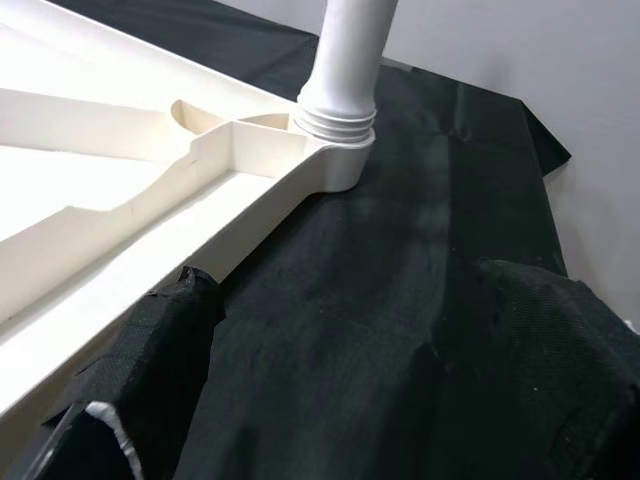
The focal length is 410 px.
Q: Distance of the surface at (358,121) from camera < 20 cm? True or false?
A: false
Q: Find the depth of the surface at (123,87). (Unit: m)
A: 0.293 m
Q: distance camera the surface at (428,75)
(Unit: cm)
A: 49.2 cm
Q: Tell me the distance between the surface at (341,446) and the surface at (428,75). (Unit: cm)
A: 45.9 cm
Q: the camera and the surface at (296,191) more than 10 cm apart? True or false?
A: true
